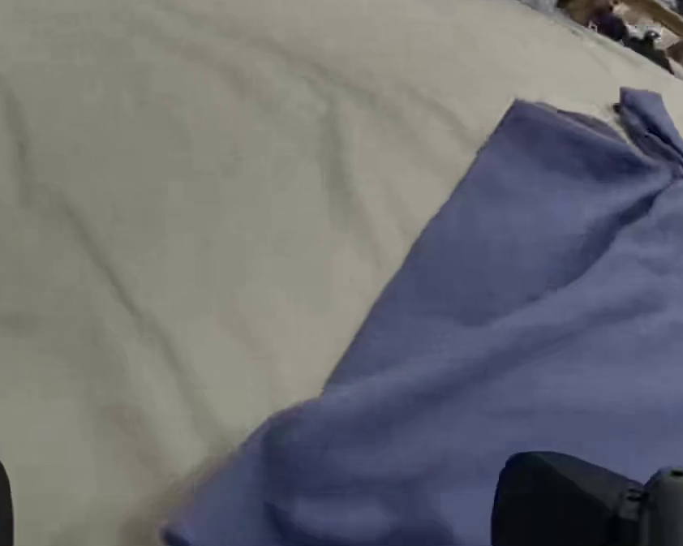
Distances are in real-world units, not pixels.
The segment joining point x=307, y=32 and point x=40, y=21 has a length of 22.3 cm.
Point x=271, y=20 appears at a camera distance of 36.1 cm.
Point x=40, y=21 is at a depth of 26.6 cm.
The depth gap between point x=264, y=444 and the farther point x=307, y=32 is 23.1 cm.
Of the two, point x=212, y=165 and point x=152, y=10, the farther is point x=152, y=10.
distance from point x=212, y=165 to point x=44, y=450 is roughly 14.5 cm
